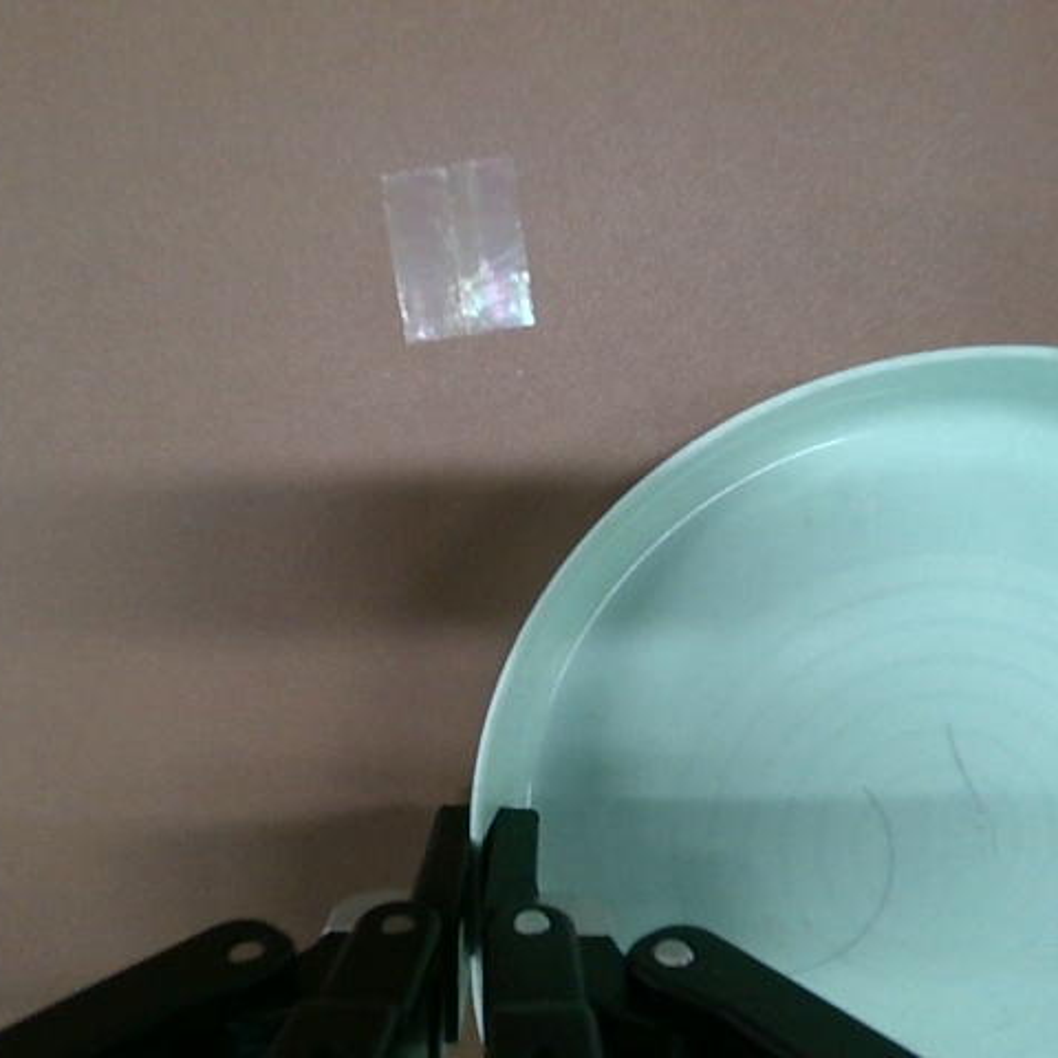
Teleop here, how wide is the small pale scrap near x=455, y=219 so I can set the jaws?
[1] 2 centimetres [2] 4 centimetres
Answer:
[1]
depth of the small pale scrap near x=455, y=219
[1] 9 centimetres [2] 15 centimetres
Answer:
[2]
